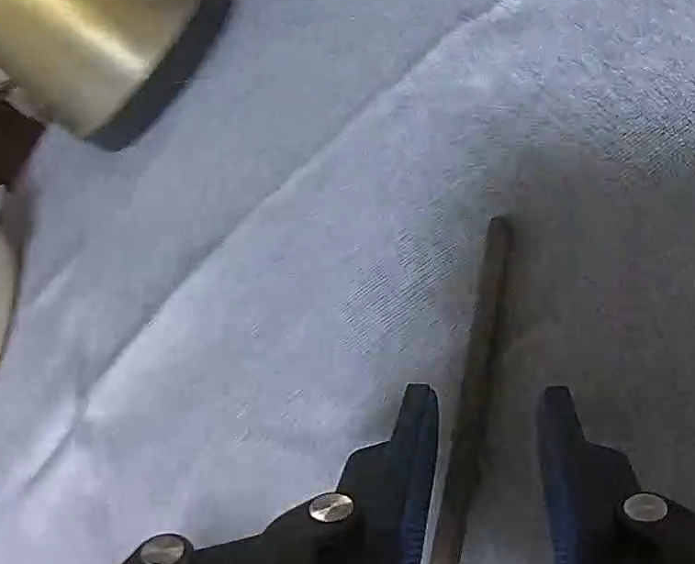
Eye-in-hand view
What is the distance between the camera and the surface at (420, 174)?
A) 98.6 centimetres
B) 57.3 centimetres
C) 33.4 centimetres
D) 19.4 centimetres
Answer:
D
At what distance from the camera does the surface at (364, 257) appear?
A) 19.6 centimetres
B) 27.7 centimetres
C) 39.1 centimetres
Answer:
A
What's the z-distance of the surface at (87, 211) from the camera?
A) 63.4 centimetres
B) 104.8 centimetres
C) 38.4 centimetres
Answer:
C
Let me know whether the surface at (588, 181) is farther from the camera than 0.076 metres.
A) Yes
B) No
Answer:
A
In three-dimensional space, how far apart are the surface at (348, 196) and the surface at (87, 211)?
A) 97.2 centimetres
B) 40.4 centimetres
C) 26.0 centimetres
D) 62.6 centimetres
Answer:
C
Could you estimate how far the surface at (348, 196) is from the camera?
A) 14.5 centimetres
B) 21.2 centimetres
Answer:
B
